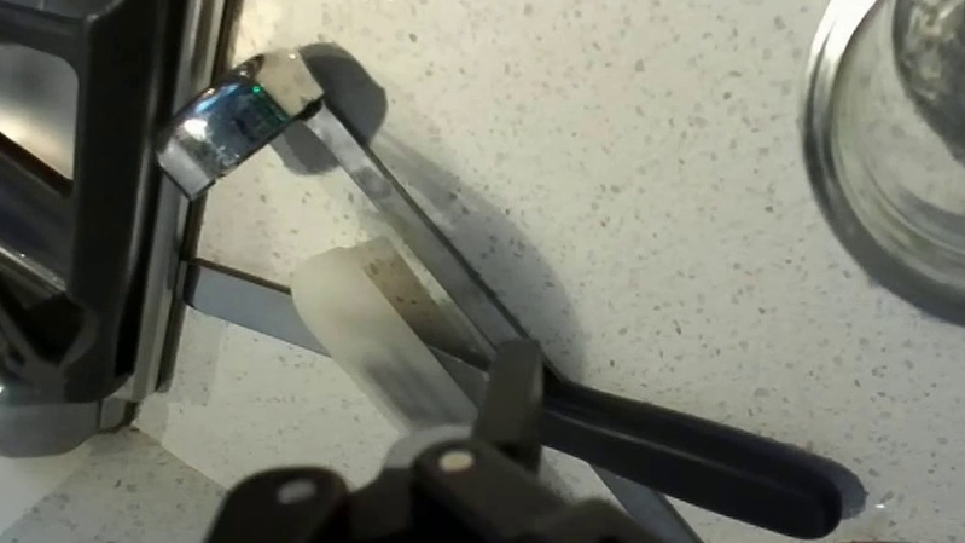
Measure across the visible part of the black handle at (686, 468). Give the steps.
Real span ~ 3.0 cm
Endpoints: (677, 498), (703, 420)
Apparent span = sqrt((703 - 677)**2 + (498 - 420)**2) = 82 px
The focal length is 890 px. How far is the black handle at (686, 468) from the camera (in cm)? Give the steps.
Distance from the camera = focal length * real span / apparent span = 890 * 3.0 / 82 = 32.6 cm
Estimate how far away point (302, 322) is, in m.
0.35
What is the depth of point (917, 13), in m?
0.22
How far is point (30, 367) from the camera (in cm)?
38.0
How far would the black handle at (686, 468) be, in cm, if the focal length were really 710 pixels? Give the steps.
Distance from the camera = focal length * real span / apparent span = 710 * 3.0 / 82 = 26.0 cm
